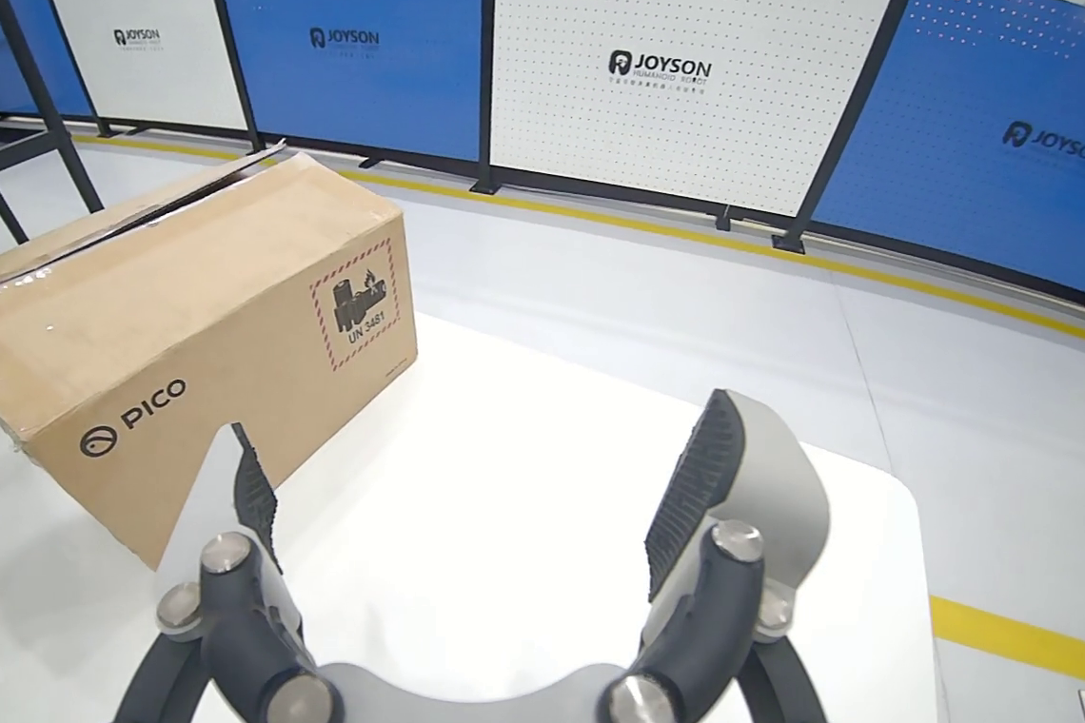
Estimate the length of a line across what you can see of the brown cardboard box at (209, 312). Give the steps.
Physical size ≈ 28.7 cm
Opposite edges: (15, 441), (383, 198)
Size in the image = √((383 - 15)² + (441 - 198)²) = 441 px
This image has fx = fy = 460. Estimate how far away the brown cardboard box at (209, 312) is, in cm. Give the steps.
Distance from the camera = focal length · physical size / size in the image = 460 · 28.7 / 441 = 29.9 cm
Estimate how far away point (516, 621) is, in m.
0.312
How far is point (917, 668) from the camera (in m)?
0.289
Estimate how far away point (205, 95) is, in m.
2.492
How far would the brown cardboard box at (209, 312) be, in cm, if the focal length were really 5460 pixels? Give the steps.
Distance from the camera = focal length · physical size / size in the image = 5460 · 28.7 / 441 = 355.3 cm
